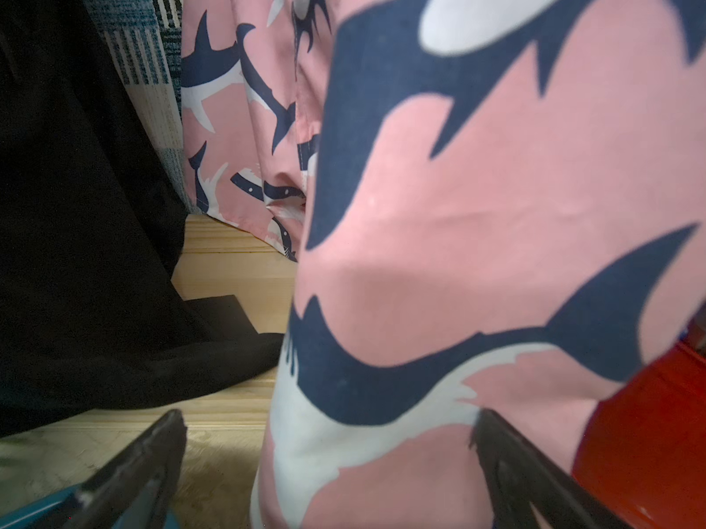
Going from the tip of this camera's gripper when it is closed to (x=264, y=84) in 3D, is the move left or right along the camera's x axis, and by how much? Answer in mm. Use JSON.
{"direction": "left", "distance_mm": 64}

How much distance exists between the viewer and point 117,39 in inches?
15.13

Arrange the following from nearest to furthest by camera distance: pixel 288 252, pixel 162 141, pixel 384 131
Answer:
1. pixel 384 131
2. pixel 288 252
3. pixel 162 141

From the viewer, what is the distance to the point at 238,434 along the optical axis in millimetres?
210

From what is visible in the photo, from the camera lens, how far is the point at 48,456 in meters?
0.19

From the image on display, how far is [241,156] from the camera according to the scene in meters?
0.34

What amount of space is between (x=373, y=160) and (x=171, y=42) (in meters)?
0.49

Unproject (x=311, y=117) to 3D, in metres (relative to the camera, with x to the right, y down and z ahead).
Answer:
(-0.031, -0.101, 0.217)

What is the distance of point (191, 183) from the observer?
346mm

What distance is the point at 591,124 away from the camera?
0.07 meters

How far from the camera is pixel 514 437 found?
3.29 inches

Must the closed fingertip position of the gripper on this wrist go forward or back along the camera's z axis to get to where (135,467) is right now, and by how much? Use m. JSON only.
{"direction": "back", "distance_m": 0.027}

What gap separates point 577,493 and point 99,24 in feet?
1.99

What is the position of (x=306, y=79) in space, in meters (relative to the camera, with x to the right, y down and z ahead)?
(-0.032, -0.115, 0.196)

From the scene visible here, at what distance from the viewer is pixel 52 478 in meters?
0.18

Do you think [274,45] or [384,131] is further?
[274,45]

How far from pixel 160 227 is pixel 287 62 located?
0.26 meters

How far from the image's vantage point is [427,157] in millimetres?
62

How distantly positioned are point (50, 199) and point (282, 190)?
160 millimetres

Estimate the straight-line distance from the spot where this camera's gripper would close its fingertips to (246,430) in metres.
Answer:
0.15

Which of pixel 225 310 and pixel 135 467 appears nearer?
pixel 135 467

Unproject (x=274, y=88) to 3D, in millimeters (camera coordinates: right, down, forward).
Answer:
(-61, -127, 226)

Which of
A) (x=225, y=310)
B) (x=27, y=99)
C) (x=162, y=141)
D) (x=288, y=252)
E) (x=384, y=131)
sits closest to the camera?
(x=384, y=131)

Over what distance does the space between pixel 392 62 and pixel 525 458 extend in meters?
0.09

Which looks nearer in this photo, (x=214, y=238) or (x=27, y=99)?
(x=27, y=99)

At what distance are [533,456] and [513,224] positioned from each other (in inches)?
2.10

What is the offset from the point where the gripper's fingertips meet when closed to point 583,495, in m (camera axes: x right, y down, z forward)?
(0.055, -0.004, -0.028)
